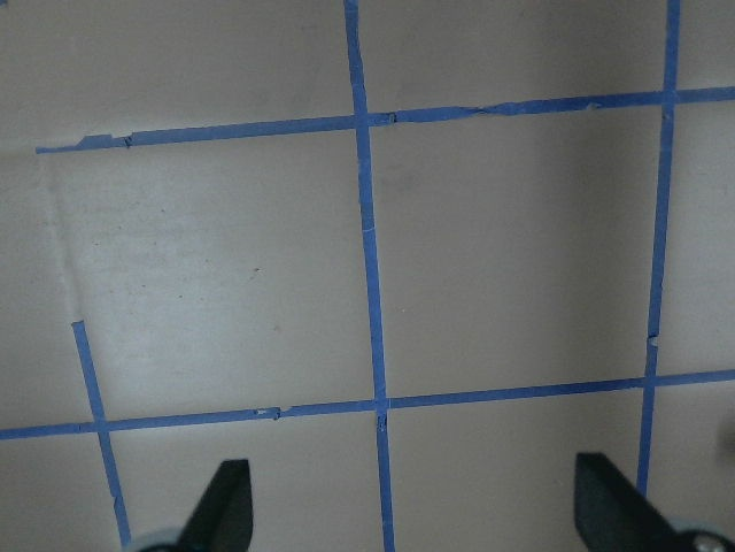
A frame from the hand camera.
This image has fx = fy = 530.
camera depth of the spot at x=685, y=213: 17.0 in.
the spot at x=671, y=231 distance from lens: 17.2 in.
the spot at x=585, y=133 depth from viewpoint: 16.3 in.
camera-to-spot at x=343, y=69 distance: 15.7 in.
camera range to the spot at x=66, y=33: 15.2 in.
